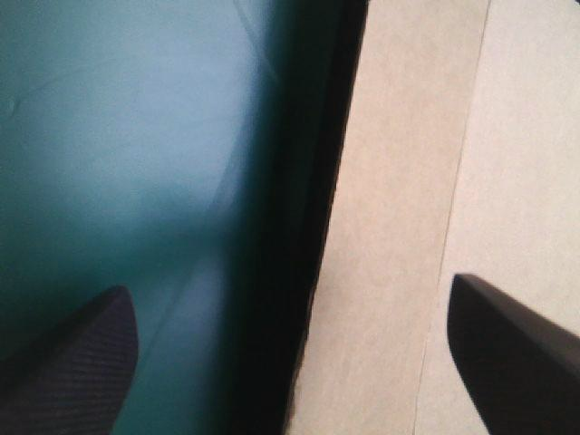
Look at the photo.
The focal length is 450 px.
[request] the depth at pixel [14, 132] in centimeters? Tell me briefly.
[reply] Somewhere near 12.5cm.
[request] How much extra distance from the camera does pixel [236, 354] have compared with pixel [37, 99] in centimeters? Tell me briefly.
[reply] That's about 3.8cm.
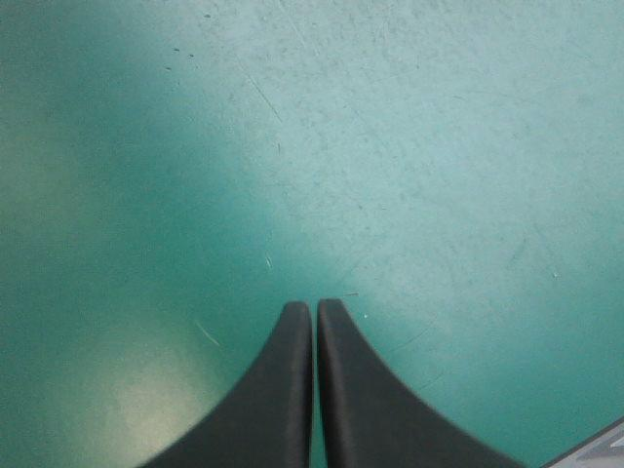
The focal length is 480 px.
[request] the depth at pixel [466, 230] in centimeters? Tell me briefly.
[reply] Somewhere near 28.4cm.
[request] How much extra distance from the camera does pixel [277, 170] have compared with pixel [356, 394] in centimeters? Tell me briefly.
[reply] That's about 22.1cm.
